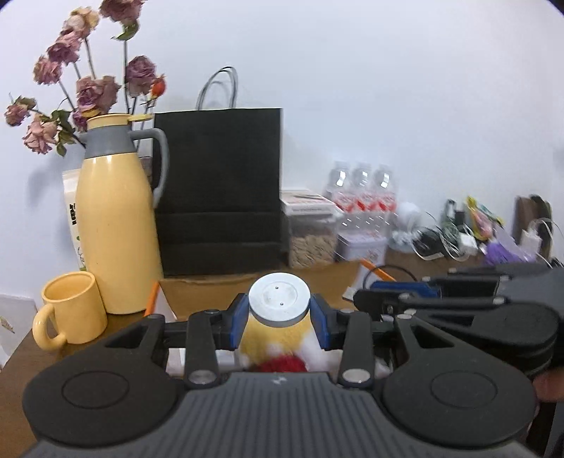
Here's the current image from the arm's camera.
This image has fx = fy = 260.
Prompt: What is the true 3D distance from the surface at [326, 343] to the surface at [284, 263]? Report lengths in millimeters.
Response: 465

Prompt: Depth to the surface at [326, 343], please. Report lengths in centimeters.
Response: 9.8

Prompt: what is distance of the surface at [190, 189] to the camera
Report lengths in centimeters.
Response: 47.7

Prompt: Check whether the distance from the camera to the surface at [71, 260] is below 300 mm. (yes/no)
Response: no

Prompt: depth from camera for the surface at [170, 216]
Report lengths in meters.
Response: 0.481

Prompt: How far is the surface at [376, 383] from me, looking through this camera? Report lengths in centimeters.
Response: 5.7

